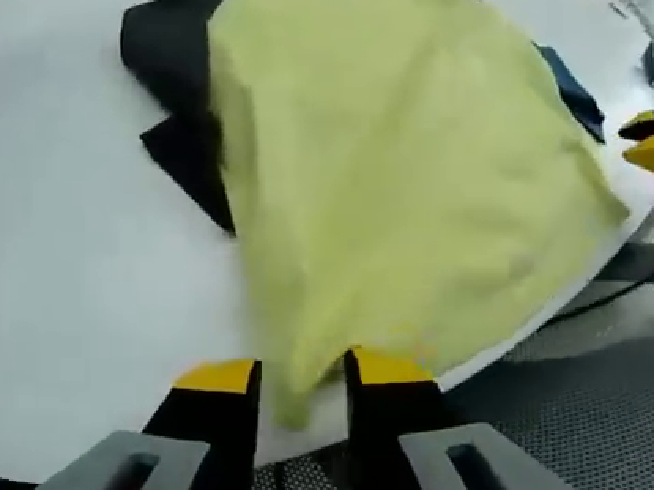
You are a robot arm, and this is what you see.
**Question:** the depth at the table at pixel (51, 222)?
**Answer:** The table at pixel (51, 222) sits about 14.6 centimeters away.

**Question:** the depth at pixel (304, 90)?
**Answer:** Pixel (304, 90) sits about 19.4 centimeters away.

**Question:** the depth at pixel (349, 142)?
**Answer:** Pixel (349, 142) sits about 19.0 centimeters away.

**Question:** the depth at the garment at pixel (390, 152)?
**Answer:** The garment at pixel (390, 152) sits about 19.4 centimeters away.

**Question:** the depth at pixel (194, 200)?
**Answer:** Pixel (194, 200) sits about 16.8 centimeters away.

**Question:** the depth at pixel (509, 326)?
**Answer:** Pixel (509, 326) sits about 17.9 centimeters away.

